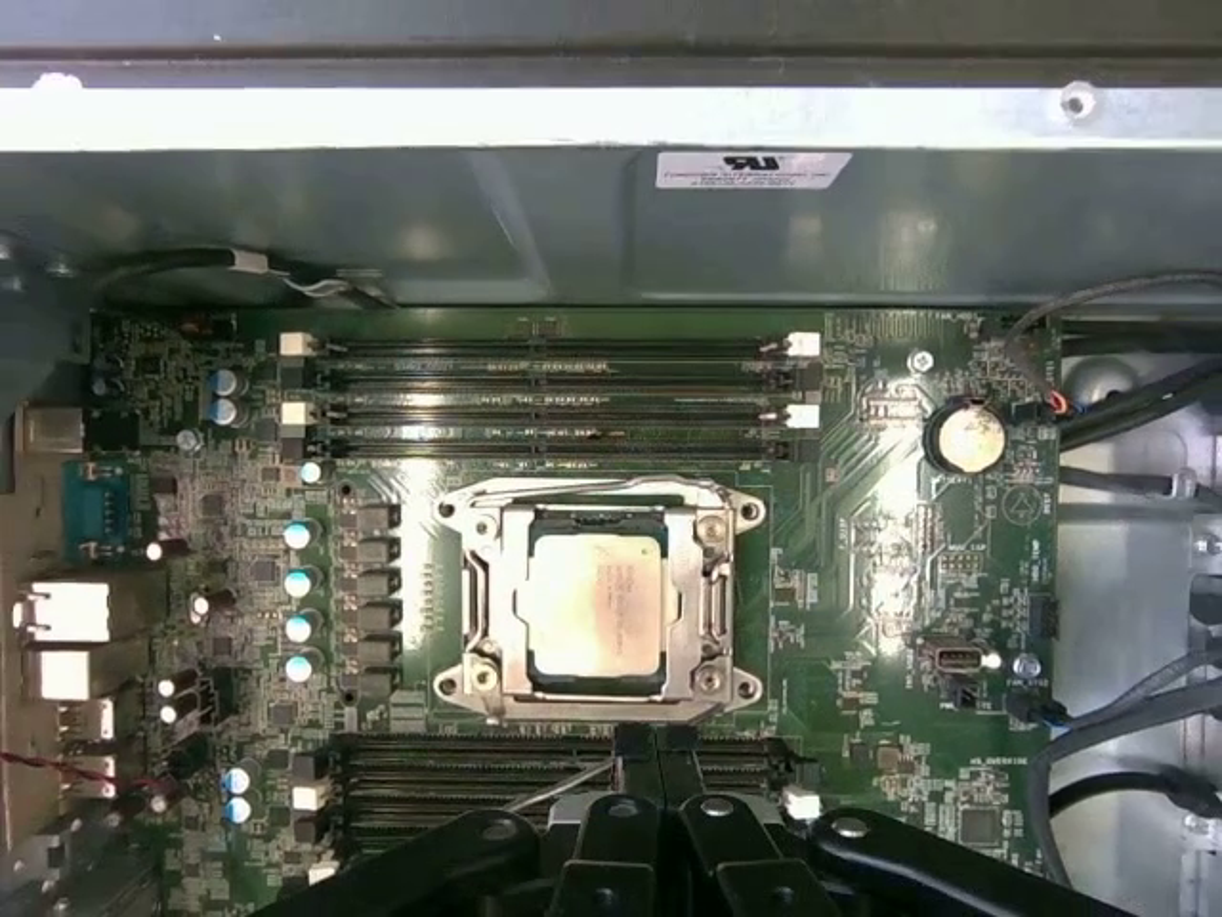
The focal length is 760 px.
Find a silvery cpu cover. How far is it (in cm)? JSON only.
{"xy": [720, 602], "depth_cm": 22.9}
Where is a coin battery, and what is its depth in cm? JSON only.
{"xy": [965, 436], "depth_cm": 22.7}
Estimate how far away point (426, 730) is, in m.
0.239
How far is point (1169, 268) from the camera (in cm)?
18.4
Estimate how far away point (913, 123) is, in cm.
8.5
